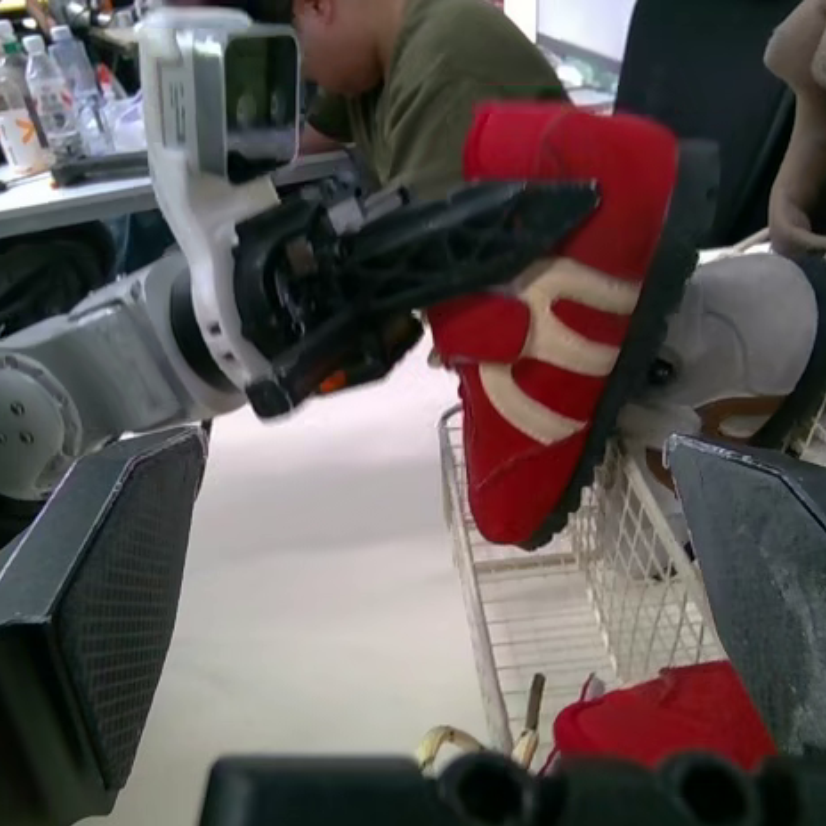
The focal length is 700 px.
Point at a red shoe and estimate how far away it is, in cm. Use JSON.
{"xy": [550, 356], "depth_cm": 20.4}
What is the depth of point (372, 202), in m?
0.23
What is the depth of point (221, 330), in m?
0.21
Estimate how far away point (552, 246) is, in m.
0.19
